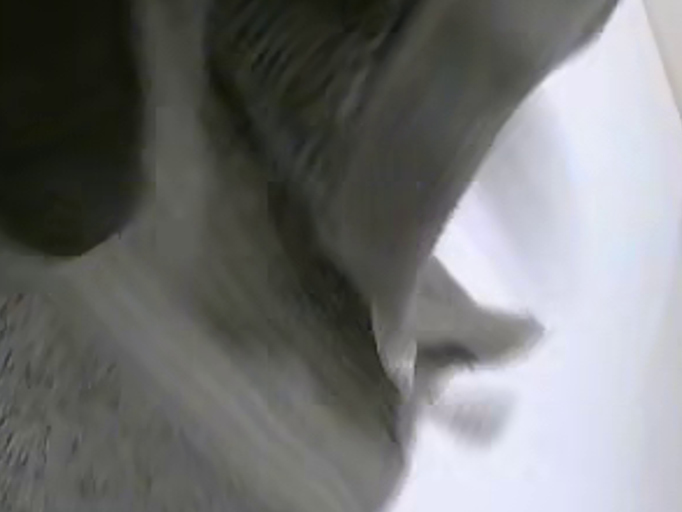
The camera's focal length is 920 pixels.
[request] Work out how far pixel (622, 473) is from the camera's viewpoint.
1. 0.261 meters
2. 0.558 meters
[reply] 2.
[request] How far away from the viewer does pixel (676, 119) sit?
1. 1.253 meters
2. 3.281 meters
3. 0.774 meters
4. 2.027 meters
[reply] 3.
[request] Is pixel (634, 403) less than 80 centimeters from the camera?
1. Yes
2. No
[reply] 1.
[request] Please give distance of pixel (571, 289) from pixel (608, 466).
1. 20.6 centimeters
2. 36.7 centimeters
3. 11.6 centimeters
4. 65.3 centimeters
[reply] 3.
